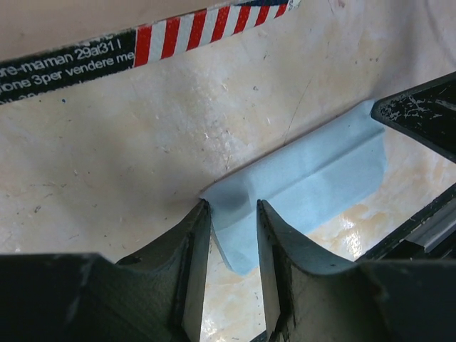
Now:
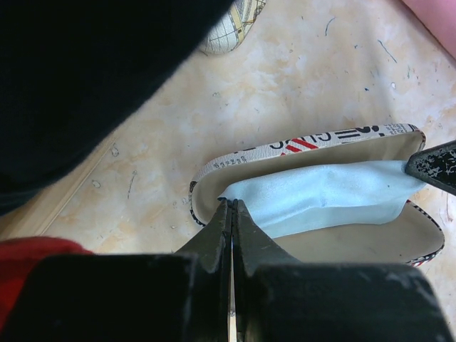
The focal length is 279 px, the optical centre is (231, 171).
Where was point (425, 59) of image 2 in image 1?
out of view
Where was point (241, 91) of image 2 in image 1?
out of view
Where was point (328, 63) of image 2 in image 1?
out of view
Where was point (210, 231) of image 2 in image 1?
on the gripper
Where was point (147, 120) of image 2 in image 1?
out of view
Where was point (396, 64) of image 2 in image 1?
out of view
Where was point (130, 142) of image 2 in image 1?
out of view
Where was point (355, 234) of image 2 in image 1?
out of view
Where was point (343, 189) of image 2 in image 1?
out of view
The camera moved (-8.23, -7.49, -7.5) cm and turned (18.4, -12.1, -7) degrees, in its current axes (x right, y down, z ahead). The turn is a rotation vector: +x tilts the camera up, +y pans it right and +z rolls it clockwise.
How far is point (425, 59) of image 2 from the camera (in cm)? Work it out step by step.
Same point in image 1: out of view, so can't triangulate
Estimated depth ≈ 23.5 cm
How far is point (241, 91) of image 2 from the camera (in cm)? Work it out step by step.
Same point in image 1: out of view, so can't triangulate
Estimated depth ≈ 20.2 cm
